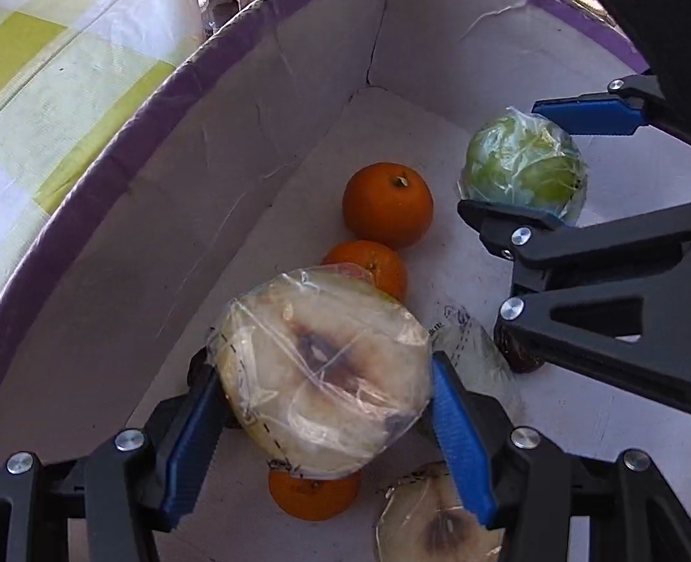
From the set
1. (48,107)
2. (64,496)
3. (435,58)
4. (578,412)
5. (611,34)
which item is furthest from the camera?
(435,58)

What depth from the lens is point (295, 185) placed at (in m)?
0.21

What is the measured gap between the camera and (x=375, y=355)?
0.11 meters

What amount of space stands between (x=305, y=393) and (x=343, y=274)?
0.04 meters

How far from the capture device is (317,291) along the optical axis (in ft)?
0.39

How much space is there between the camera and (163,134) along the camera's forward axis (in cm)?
10.0

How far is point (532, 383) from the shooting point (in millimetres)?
192

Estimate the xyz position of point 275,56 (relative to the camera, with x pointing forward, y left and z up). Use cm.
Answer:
(13.3, 2.6, 8.5)

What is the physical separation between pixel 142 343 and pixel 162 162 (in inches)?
3.07

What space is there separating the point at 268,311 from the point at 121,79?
81mm

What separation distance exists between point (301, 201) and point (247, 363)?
0.411 ft

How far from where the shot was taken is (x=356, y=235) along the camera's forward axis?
0.650ft

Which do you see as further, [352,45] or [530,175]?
[352,45]

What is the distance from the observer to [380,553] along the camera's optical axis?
133mm

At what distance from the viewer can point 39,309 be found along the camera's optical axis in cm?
7.9

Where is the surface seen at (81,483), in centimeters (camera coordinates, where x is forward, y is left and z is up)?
(6.2, 5.4, -4.3)

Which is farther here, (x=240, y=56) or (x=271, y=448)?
(x=240, y=56)

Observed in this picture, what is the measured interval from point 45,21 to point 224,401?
0.16m

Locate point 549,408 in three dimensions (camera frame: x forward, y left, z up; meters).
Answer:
(0.189, -0.111, -0.070)

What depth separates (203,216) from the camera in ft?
0.48

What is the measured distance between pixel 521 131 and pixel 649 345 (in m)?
0.10

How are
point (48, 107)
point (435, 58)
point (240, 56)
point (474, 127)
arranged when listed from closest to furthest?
1. point (48, 107)
2. point (240, 56)
3. point (435, 58)
4. point (474, 127)

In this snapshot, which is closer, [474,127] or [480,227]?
[480,227]
